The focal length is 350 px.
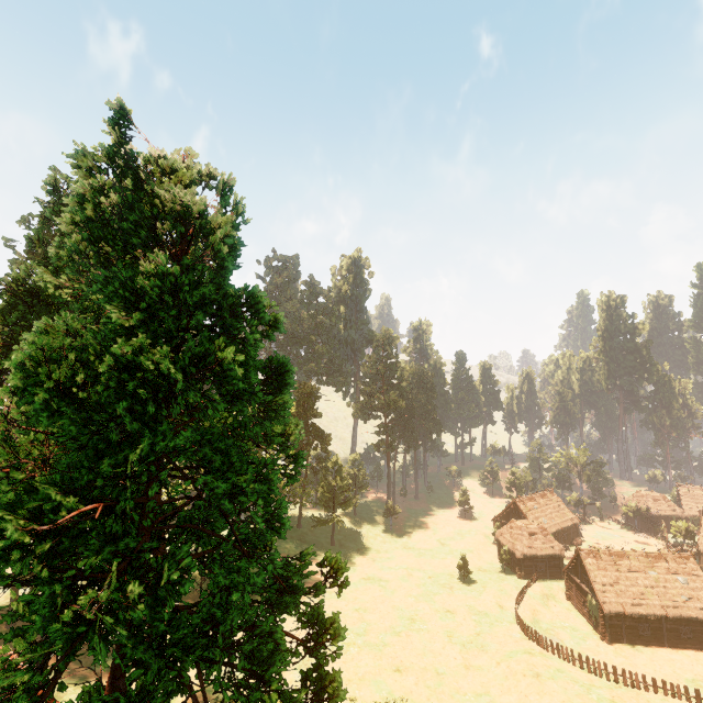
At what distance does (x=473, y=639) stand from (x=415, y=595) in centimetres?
936

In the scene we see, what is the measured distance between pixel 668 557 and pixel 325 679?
51506 mm

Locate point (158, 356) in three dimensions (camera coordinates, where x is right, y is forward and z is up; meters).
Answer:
(-3.92, 7.14, -0.10)

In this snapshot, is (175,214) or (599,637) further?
(599,637)

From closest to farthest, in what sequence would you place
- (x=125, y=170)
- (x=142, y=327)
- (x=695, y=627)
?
(x=142, y=327) → (x=125, y=170) → (x=695, y=627)

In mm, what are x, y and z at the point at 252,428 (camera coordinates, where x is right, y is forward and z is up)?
(-3122, 11039, -2432)

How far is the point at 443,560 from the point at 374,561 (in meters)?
10.5

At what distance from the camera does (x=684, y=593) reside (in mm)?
37969

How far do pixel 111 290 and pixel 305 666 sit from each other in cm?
3725

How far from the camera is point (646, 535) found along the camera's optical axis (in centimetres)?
6378

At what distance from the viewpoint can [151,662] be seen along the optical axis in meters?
7.82

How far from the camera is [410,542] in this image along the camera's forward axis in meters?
59.8

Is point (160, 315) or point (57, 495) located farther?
point (160, 315)

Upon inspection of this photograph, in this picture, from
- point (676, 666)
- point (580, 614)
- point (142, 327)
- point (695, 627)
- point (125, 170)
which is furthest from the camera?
point (580, 614)

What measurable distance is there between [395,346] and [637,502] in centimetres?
5600

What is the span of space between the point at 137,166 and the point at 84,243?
749 centimetres

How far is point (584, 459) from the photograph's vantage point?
255ft

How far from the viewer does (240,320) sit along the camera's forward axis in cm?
988

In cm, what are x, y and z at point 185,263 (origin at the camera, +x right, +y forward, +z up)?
(-427, 902, 227)

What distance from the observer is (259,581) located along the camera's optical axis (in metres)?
8.12

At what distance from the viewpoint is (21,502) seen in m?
6.17

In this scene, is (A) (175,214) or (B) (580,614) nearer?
(A) (175,214)

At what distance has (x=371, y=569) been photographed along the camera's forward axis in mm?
50281
